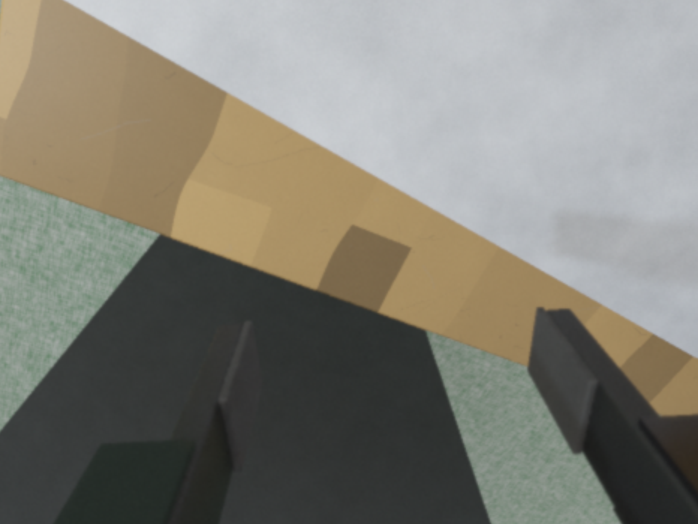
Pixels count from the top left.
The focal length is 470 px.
3D distance between the point at 225,129 and the point at 679,410 (centimeters): 36.6
viewer distance to the point at 86,382 (centimeters): 52.3
closer to camera (the point at 686,321 vs the point at 566,65): point at 566,65
which farther the point at 679,410 vs the point at 225,129: point at 679,410
the point at 297,50 observed depth (centimeters): 22.0
the point at 587,521 distance to camera (centimeters): 174.5
spatial distance the point at 566,65 to the point at 587,521 (centimeters): 202.1
